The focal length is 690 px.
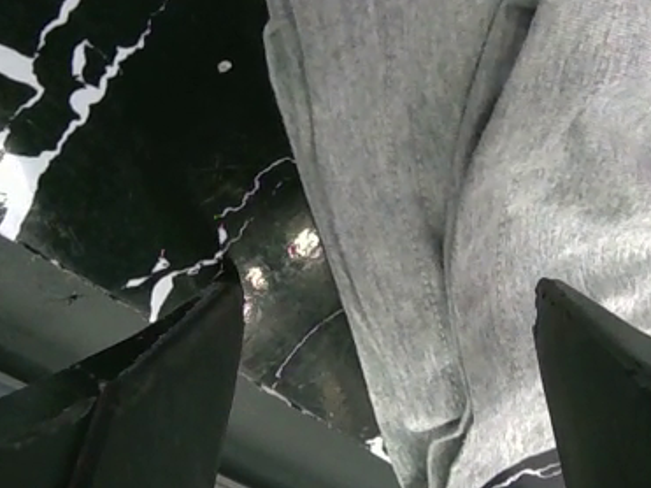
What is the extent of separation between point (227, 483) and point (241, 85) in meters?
0.112

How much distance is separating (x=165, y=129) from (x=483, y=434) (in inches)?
4.19

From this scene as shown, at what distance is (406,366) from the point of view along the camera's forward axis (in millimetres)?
165

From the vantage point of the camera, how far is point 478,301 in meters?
0.161

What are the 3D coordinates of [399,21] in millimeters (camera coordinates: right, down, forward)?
(13, -38, 116)

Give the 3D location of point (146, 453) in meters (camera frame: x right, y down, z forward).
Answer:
(-0.024, 0.029, 0.099)

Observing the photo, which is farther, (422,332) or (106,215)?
(422,332)

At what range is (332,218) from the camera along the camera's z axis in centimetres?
14.3

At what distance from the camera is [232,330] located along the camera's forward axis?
149 millimetres

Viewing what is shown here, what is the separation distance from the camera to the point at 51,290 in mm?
145

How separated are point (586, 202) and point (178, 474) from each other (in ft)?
0.341

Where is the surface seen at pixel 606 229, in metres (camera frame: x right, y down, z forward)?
(0.068, -0.004, 0.162)

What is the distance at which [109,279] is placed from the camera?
0.146 m

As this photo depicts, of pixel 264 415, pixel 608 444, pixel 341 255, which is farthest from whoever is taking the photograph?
pixel 264 415

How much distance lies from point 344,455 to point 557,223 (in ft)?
0.286

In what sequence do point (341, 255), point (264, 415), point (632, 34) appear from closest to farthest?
point (632, 34)
point (341, 255)
point (264, 415)

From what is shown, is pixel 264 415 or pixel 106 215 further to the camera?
pixel 264 415

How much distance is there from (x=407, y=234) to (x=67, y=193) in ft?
0.228

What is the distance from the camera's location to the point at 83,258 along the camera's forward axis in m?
0.142

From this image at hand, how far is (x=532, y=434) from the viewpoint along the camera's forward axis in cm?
19.0

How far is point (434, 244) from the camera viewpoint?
0.508 feet

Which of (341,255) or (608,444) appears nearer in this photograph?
(608,444)

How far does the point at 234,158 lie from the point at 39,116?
3.6 cm
